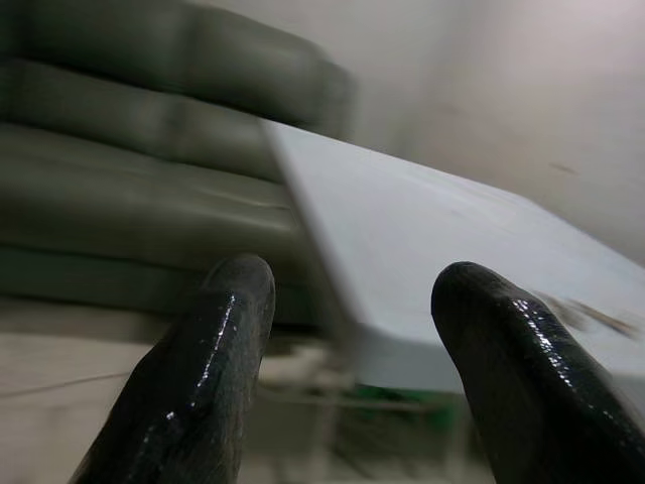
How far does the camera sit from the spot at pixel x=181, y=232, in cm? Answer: 97 centimetres
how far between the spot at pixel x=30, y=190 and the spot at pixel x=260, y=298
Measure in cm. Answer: 102 centimetres
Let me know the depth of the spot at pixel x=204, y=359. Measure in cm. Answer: 6 centimetres
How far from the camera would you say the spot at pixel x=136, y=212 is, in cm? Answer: 94 centimetres
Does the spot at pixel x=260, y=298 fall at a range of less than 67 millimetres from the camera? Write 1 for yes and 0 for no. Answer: 0
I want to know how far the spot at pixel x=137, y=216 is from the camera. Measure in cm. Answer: 94 centimetres
